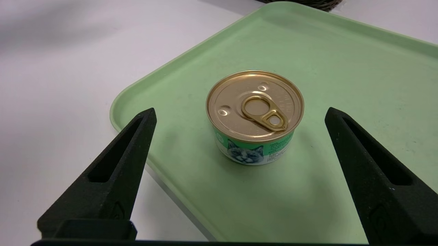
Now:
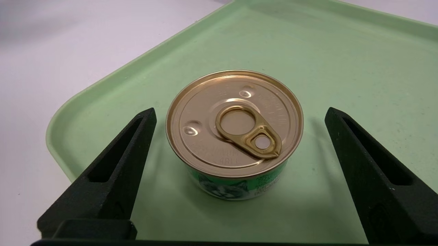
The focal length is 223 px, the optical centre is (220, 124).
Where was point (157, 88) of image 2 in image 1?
[190, 84]
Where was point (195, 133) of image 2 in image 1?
[226, 114]
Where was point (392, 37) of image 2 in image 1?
[384, 47]
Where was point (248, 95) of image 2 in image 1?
[264, 89]
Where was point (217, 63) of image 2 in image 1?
[237, 65]
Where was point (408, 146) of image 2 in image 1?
[386, 132]
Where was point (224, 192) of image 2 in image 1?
[246, 156]
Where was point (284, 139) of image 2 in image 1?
[290, 119]
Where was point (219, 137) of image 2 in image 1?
[244, 117]
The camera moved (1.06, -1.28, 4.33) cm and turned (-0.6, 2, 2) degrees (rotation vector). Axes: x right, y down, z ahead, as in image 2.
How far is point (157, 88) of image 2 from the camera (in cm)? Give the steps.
Same point in image 1: (190, 84)
Lens distortion: small
With the camera's turn undone = (190, 84) rotated by (0.6, -2, -2) degrees = (181, 83)
Disparity in x = 181 - 157 = 24 px
Pixels from centre = 181 - 220 = -39 px
Depth = (focal length * move right - pixels from centre * move ahead) / disparity = (223 * 1.06 - (-39) * 4.33) / 24 = (236.38 - (-168.87)) / 24 = 405.25 / 24 = 16.9 cm
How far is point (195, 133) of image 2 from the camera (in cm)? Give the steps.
Same point in image 1: (226, 114)
Lens distortion: small
With the camera's turn undone = (226, 114) rotated by (0.6, -2, -2) degrees = (218, 112)
Disparity in x = 218 - 195 = 23 px
Pixels from centre = 218 - 220 = -2 px
Depth = (focal length * move right - pixels from centre * move ahead) / disparity = (223 * 1.06 - (-2) * 4.33) / 23 = (236.38 - (-8.66)) / 23 = 245.04 / 23 = 10.7 cm
